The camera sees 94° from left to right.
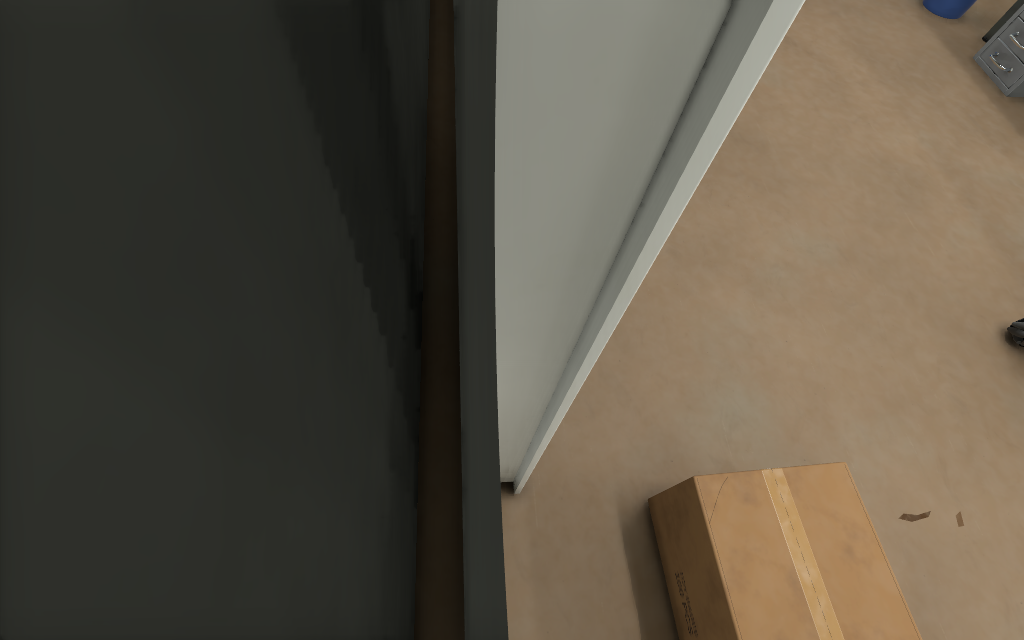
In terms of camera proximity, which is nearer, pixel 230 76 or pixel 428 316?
pixel 230 76

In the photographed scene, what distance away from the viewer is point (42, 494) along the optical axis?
11.4 cm

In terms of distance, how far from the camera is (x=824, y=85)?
6.627ft

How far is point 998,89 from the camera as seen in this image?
83.58 inches

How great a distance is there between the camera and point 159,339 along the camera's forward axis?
159mm

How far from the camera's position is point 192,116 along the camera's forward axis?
0.596 ft

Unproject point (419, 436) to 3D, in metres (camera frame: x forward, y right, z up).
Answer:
(1.152, -0.222, -0.279)

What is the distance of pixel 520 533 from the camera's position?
3.502 ft

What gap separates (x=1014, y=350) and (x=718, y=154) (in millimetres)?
1066

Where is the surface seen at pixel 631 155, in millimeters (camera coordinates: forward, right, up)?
(279, 69, 96)

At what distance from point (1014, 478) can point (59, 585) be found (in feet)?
5.980

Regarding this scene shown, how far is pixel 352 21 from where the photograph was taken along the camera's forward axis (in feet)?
1.551

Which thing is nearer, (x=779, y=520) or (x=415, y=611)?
(x=779, y=520)

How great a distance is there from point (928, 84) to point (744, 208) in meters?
1.303

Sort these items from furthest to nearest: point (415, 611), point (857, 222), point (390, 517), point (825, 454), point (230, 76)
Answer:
point (857, 222)
point (825, 454)
point (415, 611)
point (390, 517)
point (230, 76)

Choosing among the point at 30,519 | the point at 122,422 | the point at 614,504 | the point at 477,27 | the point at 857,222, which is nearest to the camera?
the point at 477,27

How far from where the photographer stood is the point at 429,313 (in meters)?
1.319

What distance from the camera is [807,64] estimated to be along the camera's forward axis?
208.6cm

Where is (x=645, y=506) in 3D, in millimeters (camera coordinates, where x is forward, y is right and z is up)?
(1119, 311, -434)

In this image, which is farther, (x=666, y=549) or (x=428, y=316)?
(x=428, y=316)

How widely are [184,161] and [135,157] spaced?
0.028 m

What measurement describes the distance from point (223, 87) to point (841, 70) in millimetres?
2629

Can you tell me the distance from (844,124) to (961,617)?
66.45 inches
